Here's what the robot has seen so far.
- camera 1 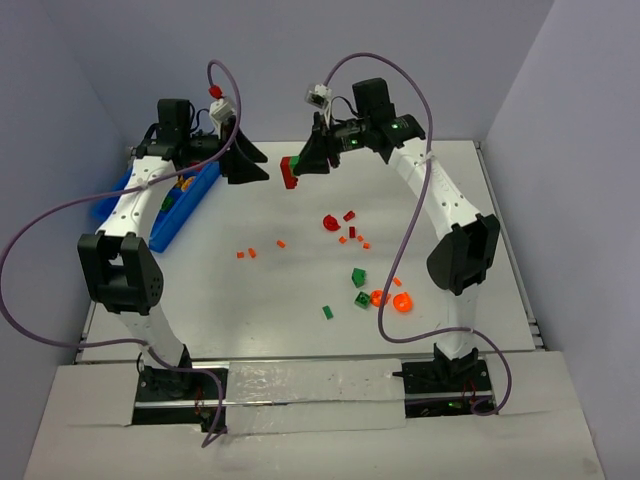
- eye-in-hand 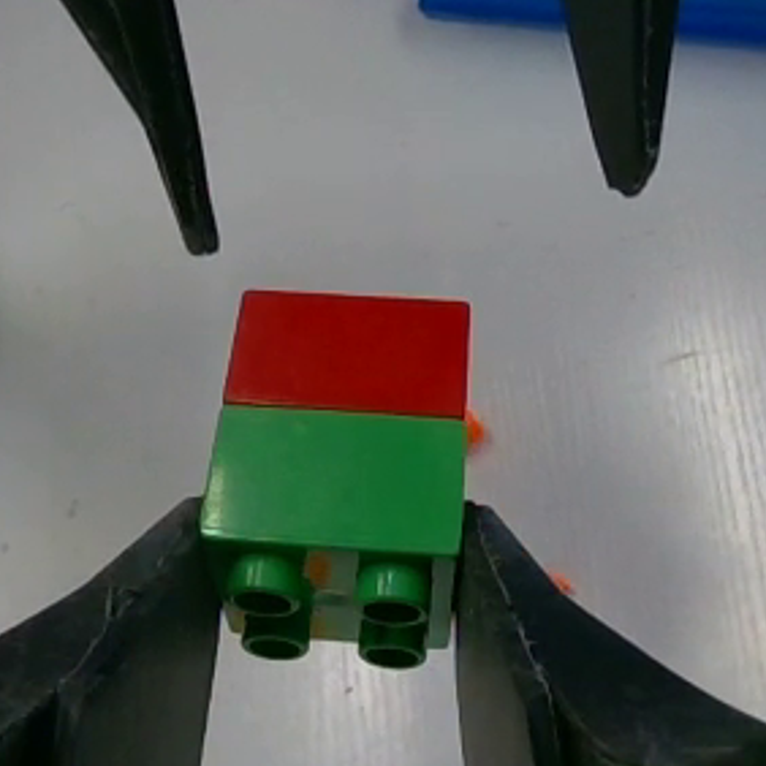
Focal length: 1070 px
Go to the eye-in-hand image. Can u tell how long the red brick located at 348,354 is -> ~3.1 cm
